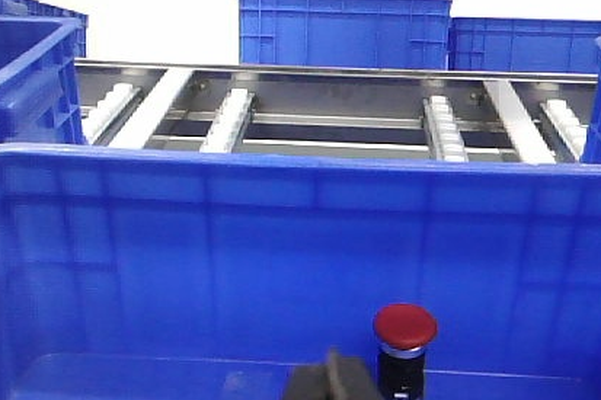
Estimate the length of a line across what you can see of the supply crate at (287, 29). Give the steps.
Physical size ≈ 40.9 cm
Edge pixels: (241, 28), (447, 35)
Apparent size = √((447 - 241)² + (35 - 28)²) = 206 px
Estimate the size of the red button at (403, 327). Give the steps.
Physical size ≈ 3.8 cm
Edge pixels: (374, 327), (437, 327)
Apparent size = 437 - 374 = 63 px
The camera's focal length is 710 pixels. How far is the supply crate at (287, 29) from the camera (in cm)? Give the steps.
Distance = focal length · physical size / apparent size = 710 · 40.9 / 206 = 141.0 cm
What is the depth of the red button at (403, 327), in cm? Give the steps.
Distance = focal length · physical size / apparent size = 710 · 3.8 / 63 = 42.8 cm
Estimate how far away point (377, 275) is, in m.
0.471
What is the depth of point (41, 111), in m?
0.643
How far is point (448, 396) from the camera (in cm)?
48.7
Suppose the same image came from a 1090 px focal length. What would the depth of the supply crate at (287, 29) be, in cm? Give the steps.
Distance = focal length · physical size / apparent size = 1090 · 40.9 / 206 = 216.4 cm
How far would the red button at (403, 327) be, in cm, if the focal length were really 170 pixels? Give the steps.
Distance = focal length · physical size / apparent size = 170 · 3.8 / 63 = 10.3 cm
